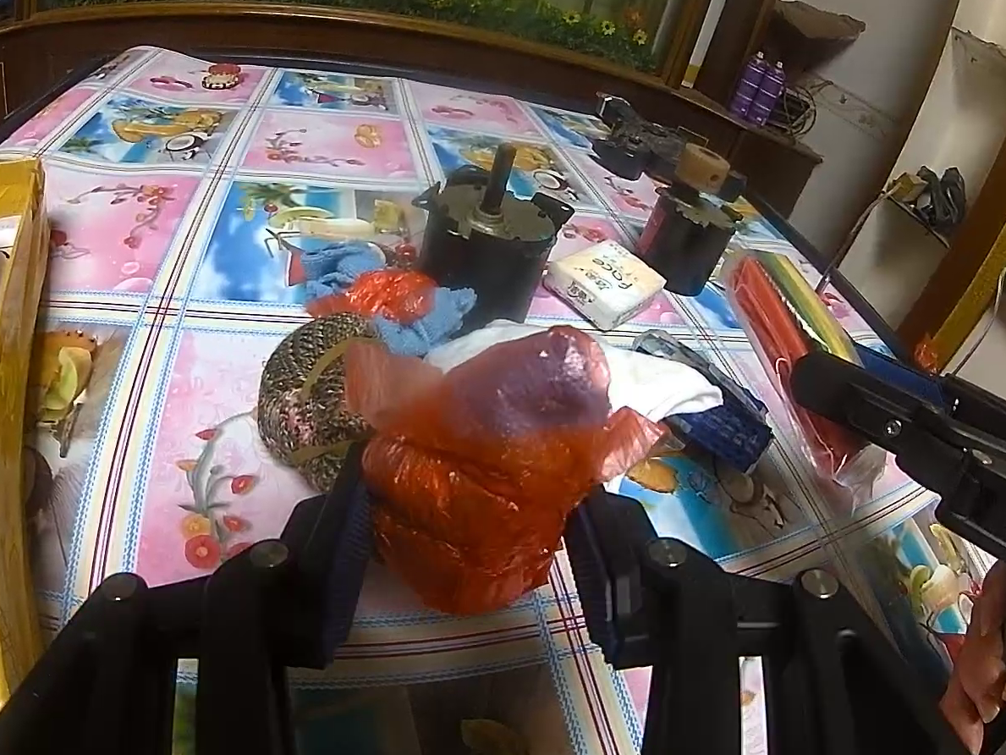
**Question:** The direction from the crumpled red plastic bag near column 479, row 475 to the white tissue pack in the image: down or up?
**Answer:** up

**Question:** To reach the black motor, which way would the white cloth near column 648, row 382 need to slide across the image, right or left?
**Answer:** left

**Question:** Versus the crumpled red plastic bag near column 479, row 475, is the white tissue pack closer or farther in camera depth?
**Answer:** farther

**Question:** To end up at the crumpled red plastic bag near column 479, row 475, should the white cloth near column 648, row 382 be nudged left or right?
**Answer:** left

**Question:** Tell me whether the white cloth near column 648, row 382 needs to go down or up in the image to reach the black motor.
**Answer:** up

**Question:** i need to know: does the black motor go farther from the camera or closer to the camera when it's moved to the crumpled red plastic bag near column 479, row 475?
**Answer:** closer

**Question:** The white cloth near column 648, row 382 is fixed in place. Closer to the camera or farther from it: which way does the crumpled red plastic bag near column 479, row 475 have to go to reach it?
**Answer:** farther

